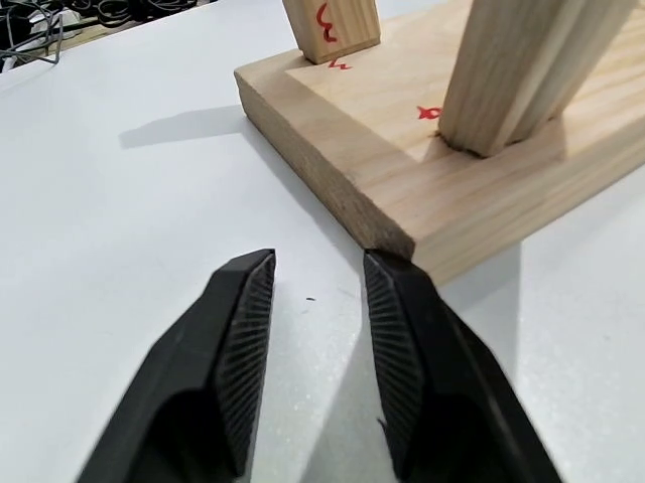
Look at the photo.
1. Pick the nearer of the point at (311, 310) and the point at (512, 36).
the point at (512, 36)
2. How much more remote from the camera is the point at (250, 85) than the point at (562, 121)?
roughly 5.6 centimeters
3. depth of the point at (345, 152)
roughly 11.3 centimeters
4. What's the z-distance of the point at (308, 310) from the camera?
roughly 10.3 centimeters
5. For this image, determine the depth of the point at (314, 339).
roughly 9.6 centimeters
